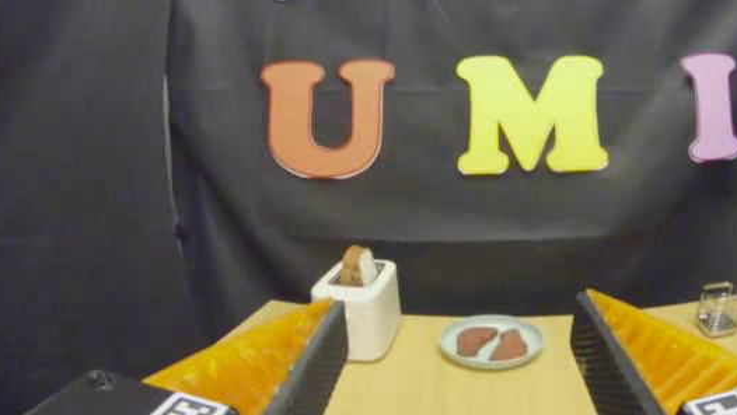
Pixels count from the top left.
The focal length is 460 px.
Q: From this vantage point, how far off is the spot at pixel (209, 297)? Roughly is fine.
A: 1.18 m
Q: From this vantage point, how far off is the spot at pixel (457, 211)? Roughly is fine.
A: 1.01 m
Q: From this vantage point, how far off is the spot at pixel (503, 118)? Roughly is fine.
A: 0.97 m
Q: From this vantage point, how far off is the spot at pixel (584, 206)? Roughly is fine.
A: 0.95 m
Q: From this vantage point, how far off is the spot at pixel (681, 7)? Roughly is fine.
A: 0.82 m
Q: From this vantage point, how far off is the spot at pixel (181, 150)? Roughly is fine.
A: 1.12 m
